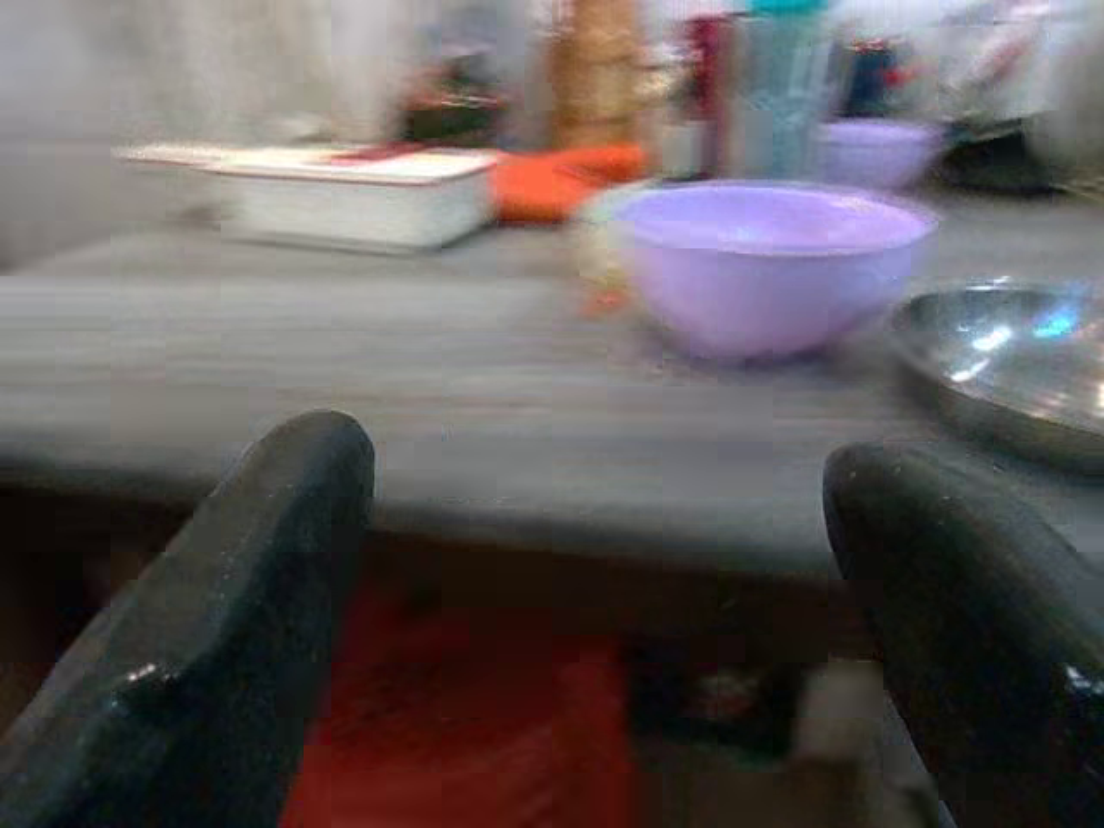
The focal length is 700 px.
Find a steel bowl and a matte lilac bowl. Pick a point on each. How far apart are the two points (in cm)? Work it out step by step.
Steel bowl: pixel (1006, 361), depth ≈ 29.9 cm
Matte lilac bowl: pixel (749, 268), depth ≈ 28.4 cm
Offset in the image plane ≈ 12.1 cm
Depth offset = 29.9 − 28.4 = 1.5 cm
Straight-line distance = √(offset in the image plane² + depth offset²) = √(12.1² + 1.5²) = 12.2 cm
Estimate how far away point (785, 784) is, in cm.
88.8
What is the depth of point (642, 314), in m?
0.36
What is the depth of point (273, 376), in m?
0.30
